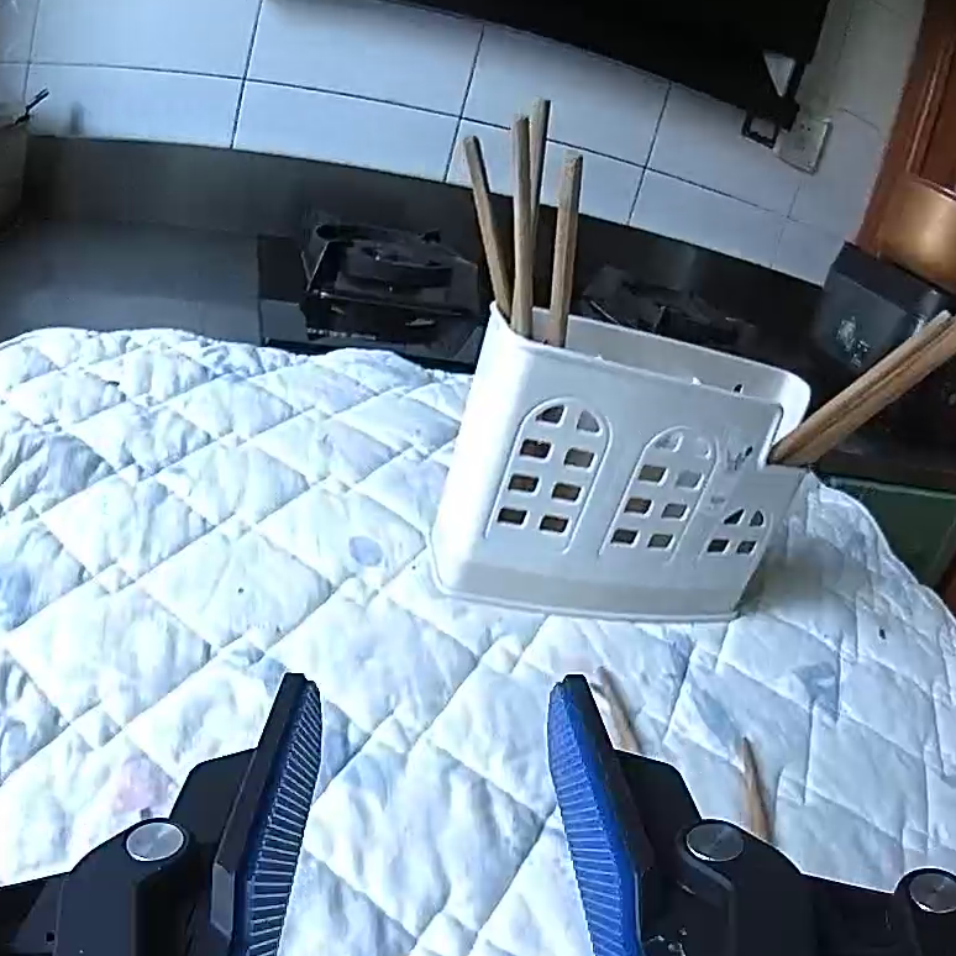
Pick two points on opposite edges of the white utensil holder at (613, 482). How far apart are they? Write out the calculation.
Physical size ≈ 15.8 cm
Opposite edges: (590, 615), (659, 336)
Size in the image = √((659 − 590)² + (615 − 336)²) = 287 px
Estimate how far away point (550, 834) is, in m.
0.282
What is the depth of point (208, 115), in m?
0.971
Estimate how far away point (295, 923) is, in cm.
22.4
